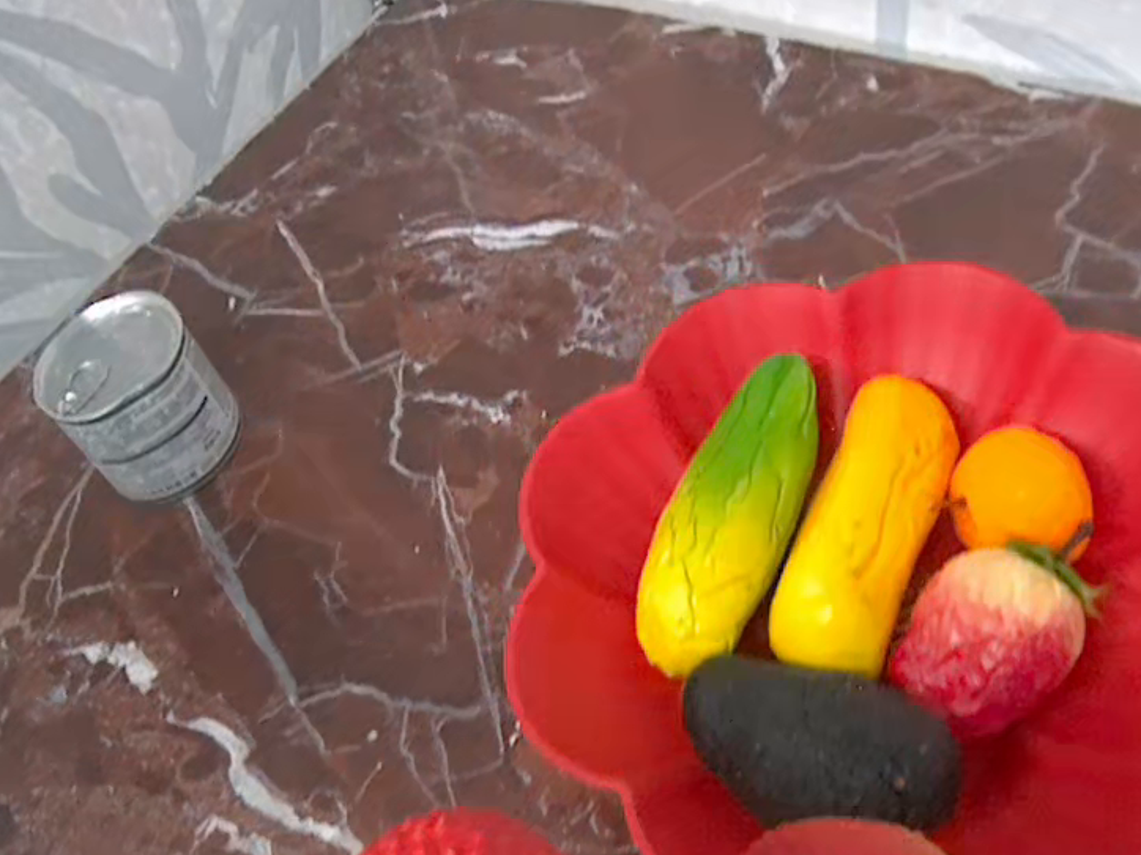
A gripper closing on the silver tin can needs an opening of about 67 mm.
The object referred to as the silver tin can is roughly 98 mm long.
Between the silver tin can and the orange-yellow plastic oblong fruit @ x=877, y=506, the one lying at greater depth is the silver tin can.
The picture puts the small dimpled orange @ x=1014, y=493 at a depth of 369 mm.
